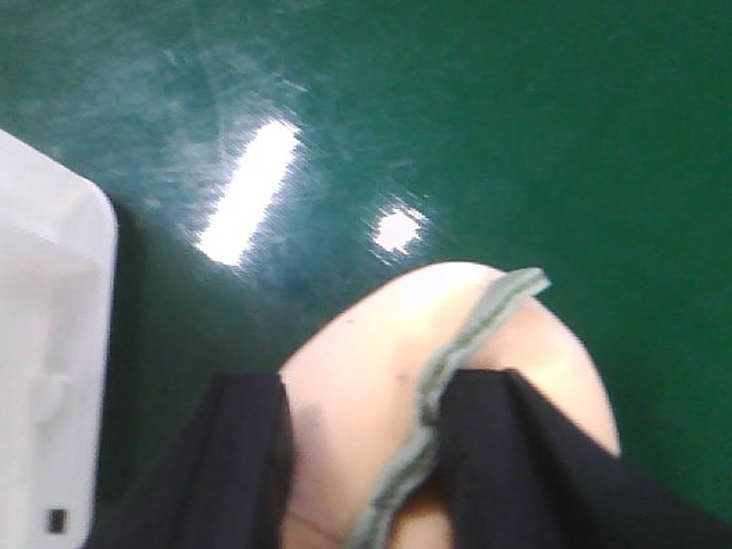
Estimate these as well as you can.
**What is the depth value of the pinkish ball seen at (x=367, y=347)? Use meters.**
I'd say 0.131 m.

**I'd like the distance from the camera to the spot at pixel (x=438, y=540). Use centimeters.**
About 10.8 cm from the camera.

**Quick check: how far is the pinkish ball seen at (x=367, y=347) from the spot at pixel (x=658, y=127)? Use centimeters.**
10.5 cm or so.

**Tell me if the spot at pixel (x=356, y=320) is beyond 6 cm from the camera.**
Yes.

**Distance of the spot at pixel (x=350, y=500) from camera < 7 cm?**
No.

